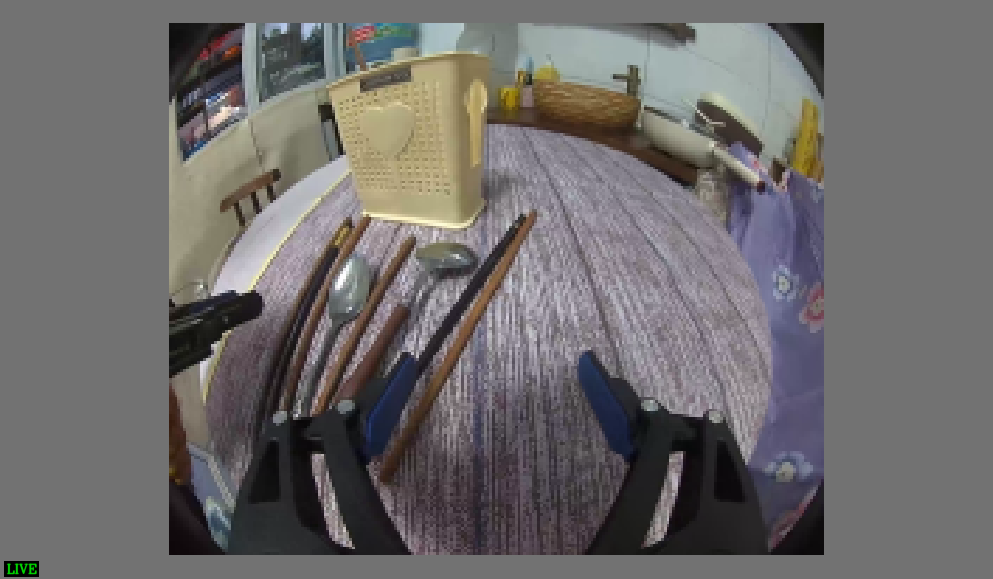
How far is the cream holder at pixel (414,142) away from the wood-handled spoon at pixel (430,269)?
approximately 0.104 meters
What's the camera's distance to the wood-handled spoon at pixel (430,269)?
approximately 0.183 meters
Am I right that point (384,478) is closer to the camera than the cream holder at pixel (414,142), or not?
yes
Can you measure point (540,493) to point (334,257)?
approximately 0.239 meters
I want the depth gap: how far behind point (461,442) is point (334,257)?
approximately 0.091 meters
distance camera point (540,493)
approximately 0.088 meters
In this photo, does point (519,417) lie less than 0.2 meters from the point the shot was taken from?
yes
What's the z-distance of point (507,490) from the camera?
approximately 0.090 meters
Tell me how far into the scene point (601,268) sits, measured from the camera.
approximately 0.193 meters
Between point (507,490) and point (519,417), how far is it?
approximately 0.040 meters
